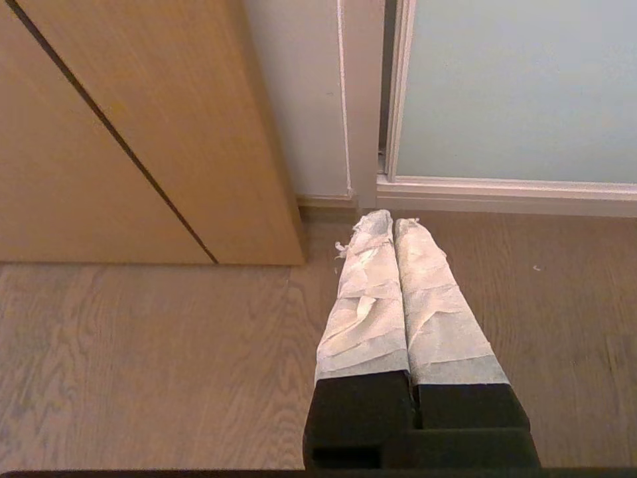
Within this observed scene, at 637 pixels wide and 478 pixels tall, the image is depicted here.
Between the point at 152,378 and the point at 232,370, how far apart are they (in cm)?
13.0

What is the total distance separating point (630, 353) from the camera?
65.3 centimetres

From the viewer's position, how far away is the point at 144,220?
1.998 ft

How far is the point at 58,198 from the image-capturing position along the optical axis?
0.561 metres

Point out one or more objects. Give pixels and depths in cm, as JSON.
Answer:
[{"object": "brown wooden side panel", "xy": [89, 133], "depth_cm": 43.9}]

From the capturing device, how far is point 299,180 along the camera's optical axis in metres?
0.718

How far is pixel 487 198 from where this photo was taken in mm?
756

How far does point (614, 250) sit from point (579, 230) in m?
0.067

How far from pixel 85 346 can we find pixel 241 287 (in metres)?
0.274

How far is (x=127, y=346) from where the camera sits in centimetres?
73.5

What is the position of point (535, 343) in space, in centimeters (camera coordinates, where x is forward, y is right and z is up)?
(67.4, 35.6, -17.1)

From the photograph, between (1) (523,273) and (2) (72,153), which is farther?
(1) (523,273)

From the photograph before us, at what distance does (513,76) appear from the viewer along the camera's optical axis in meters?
0.514

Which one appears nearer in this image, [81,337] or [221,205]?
[221,205]

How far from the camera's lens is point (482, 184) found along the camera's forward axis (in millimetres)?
735

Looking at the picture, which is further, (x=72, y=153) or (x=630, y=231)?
(x=630, y=231)

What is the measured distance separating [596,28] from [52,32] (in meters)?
0.514

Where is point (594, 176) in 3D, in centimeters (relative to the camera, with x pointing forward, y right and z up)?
(68.8, 46.4, 10.5)
